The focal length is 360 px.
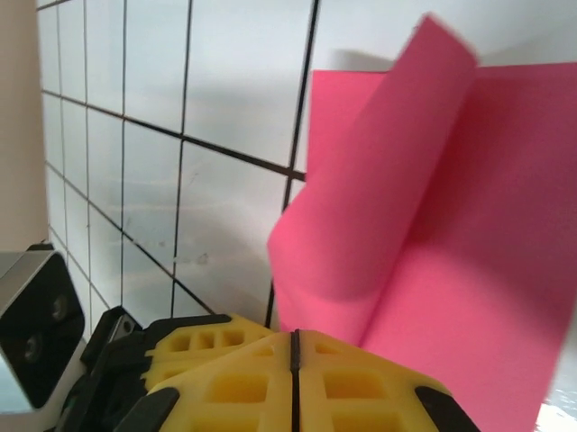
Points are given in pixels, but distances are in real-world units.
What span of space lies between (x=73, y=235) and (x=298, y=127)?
408mm

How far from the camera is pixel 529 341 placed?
99 mm

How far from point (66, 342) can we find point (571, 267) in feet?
0.575

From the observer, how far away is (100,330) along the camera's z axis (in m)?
0.182

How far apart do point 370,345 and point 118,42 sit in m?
0.292

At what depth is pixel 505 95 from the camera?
97 millimetres

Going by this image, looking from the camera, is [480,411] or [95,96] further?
[95,96]

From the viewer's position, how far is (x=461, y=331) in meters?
0.112

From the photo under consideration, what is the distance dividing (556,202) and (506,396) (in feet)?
0.192

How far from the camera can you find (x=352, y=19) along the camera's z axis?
12.8 centimetres

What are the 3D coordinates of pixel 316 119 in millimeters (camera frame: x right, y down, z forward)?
(11, -40, 142)

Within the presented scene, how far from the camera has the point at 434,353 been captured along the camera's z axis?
119 millimetres

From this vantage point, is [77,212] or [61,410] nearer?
[61,410]

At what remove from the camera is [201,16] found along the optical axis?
0.644 feet

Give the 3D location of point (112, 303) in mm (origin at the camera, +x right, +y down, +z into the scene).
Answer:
(-182, 87, 365)

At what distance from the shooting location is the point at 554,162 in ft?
0.296
